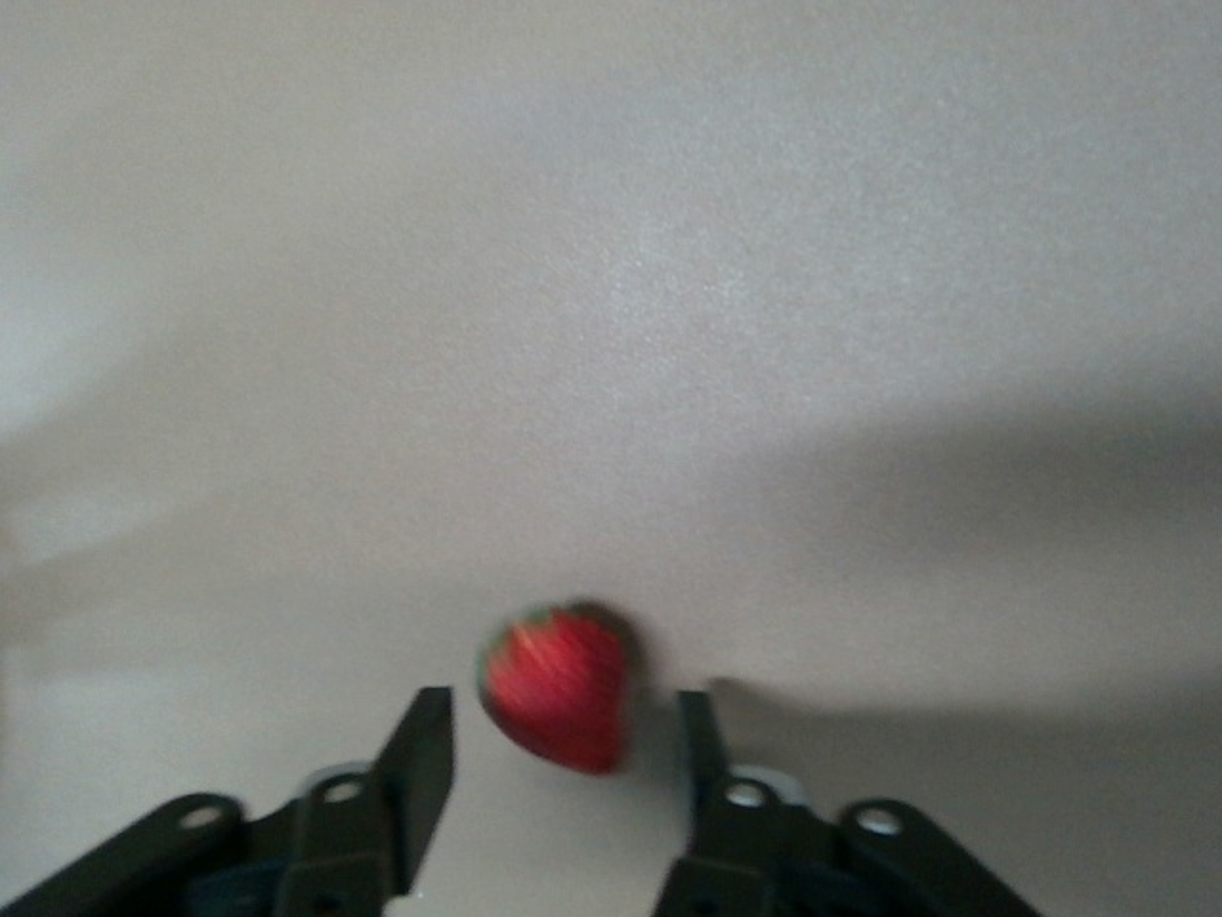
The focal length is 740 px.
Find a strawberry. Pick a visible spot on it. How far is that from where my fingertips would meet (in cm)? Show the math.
Where the fingertips would meet: at (567, 730), depth: about 16.4 cm
Strawberry: at (554, 669), depth: about 14.9 cm
Forward = object depth - fingertip depth = 14.9 - 16.4 = -1.5 cm
Right of the fingertips: about -0.1 cm
Down from the fingertips: about -1.8 cm
Distance = sqrt(forward^2 + right^2 + down^2) = sqrt((-1.5)^2 + (-0.1)^2 + (-1.8)^2) = 2.3 cm
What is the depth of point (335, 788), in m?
0.12
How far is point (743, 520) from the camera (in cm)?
15.0
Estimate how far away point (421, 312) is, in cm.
17.4
